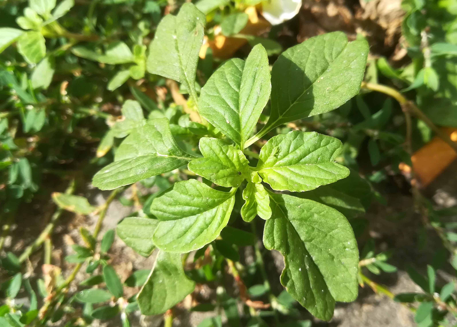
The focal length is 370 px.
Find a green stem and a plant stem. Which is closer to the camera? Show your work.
Green stem: pixel (46, 228), depth ≈ 20.4 cm
Plant stem: pixel (78, 265), depth ≈ 18.1 cm
Compare the depths: 18.1 < 20.4
Closer to the camera: plant stem
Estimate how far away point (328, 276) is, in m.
0.122
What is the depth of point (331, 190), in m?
0.143
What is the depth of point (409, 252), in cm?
19.7
